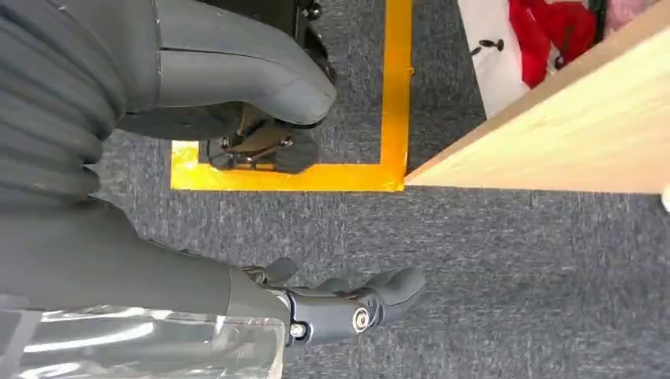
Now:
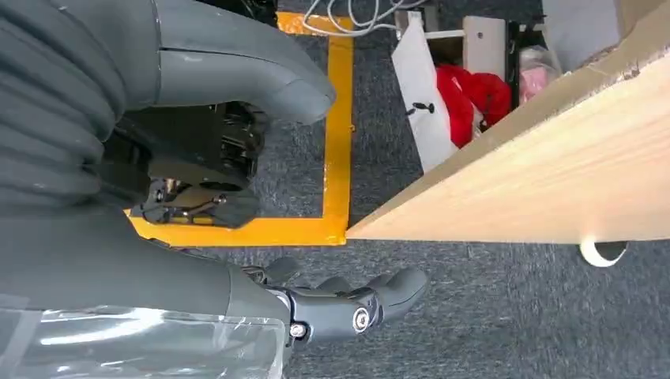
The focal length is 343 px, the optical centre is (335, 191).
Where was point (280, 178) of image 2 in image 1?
[337, 124]
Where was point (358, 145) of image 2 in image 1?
[417, 89]
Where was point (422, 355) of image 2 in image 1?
[478, 300]
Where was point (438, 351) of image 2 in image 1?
[495, 297]
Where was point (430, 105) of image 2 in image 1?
[499, 42]
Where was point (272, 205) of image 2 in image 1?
[331, 151]
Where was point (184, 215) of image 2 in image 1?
[248, 160]
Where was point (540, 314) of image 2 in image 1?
[608, 266]
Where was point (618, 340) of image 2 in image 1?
out of view
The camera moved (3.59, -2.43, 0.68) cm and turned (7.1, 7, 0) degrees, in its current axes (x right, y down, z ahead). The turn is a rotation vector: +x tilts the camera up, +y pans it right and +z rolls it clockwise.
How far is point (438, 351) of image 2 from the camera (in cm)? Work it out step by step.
Same point in image 1: (495, 297)
Lens distortion: small
With the camera's turn undone = (495, 297) rotated by (-7.1, -7, 0) degrees = (453, 339)
Disparity in x = 453 - 438 = 15 px
Pixels from centre = 453 - 335 = 118 px
Depth = (focal length * move right - pixels from centre * move ahead) / disparity = (343 * 3.59 - 118 * 0.68) / 15 = (1231.37 - 80.24) / 15 = 1151.13 / 15 = 76.7 cm
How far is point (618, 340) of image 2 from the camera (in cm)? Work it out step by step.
Same point in image 1: out of view, so can't triangulate
Depth ≈ 82.1 cm
